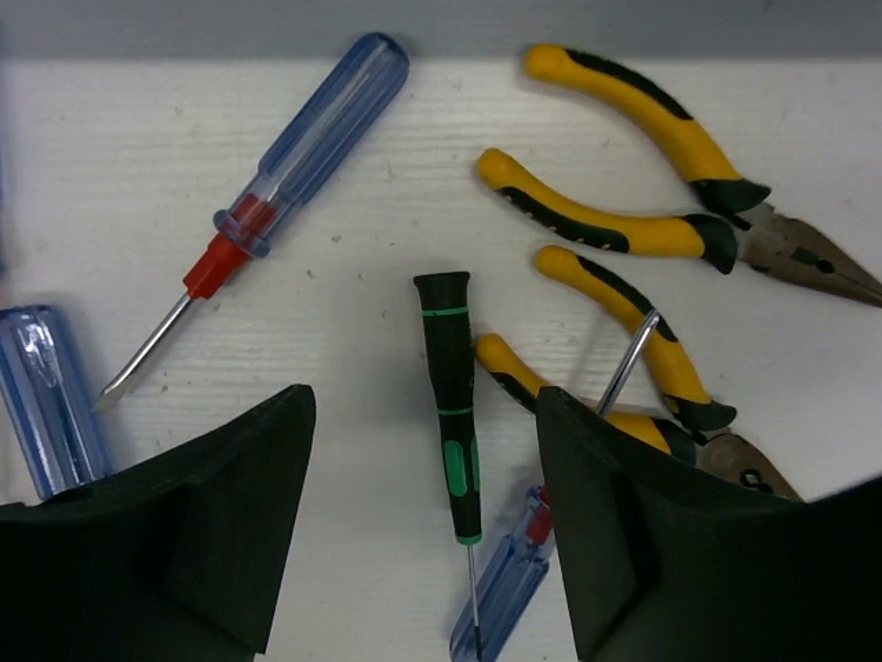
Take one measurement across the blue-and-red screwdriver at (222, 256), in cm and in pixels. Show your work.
Real size ~ 15.9 cm
Opposite edges: (104, 401), (396, 43)
Size in pixels = sqrt((396 - 104)**2 + (401 - 43)**2) = 462 px
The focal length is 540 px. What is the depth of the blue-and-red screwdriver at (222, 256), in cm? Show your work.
Distance = focal length * real size / size in pixels = 540 * 15.9 / 462 = 18.6 cm
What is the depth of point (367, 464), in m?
0.205
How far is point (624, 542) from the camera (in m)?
0.076
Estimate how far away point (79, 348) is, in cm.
19.0
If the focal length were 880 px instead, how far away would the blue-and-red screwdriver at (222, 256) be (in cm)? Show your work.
Distance = focal length * real size / size in pixels = 880 * 15.9 / 462 = 30.3 cm
